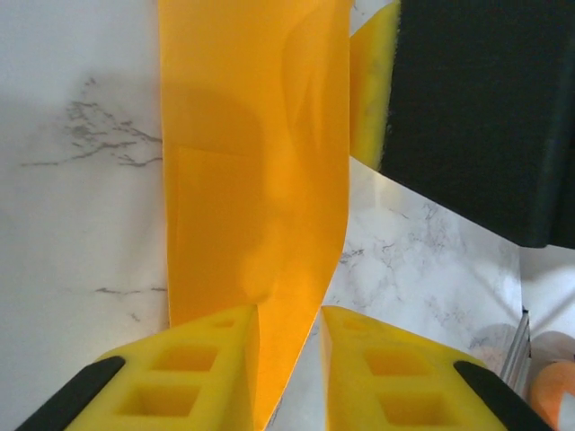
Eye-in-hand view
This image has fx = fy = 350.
Q: Which of the surface at column 260, row 319 and the surface at column 436, row 116 is the camera farther from?
A: surface at column 260, row 319
Q: Which object lies further away from the lens, the surface at column 534, row 298 or the surface at column 36, row 130?
A: surface at column 534, row 298
Q: Which one is more in the foreground, the surface at column 279, row 225 or the surface at column 20, row 14?
A: surface at column 20, row 14
Q: Looking at this photo, what's the depth of the surface at column 563, row 211 in cm? Roughly is fine.
A: 7
Q: Next, the distance between the surface at column 436, row 116 and the surface at column 563, row 211. Use cm. Roughly is fine.
A: 3
